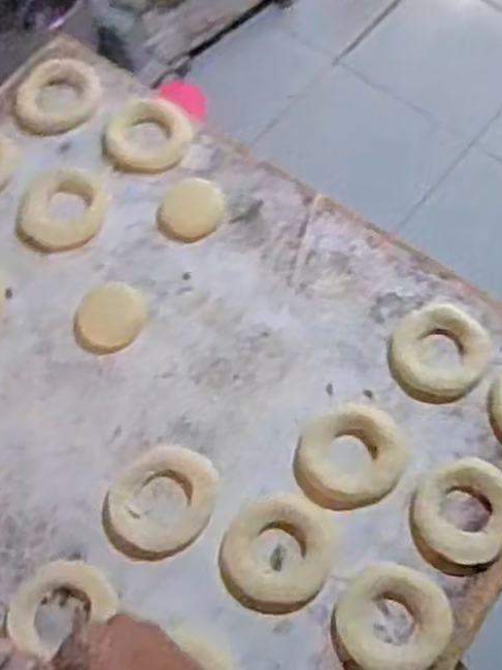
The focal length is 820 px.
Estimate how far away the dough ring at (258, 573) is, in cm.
55.7
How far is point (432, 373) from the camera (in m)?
0.62
